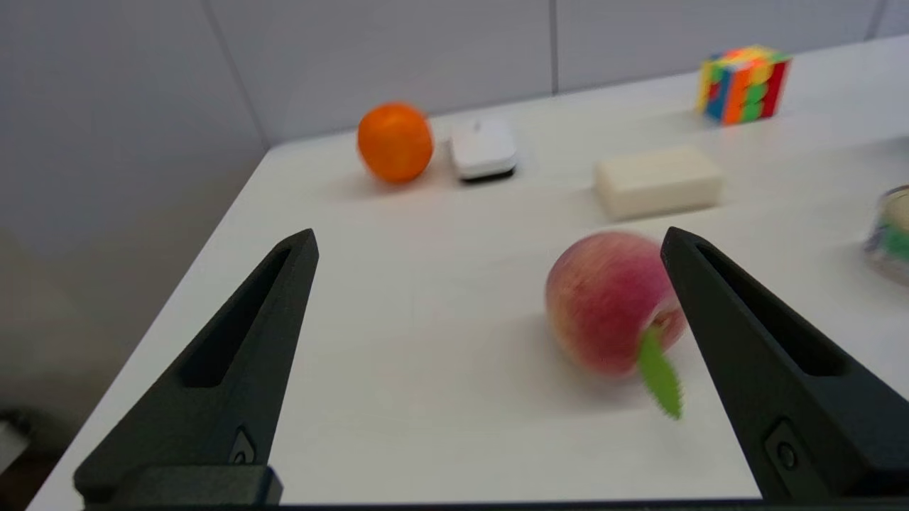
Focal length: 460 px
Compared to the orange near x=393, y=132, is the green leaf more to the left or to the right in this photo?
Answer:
Right.
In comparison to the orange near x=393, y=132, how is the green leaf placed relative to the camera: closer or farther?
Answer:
Closer.
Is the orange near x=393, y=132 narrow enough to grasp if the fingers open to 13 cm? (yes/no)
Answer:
Yes.
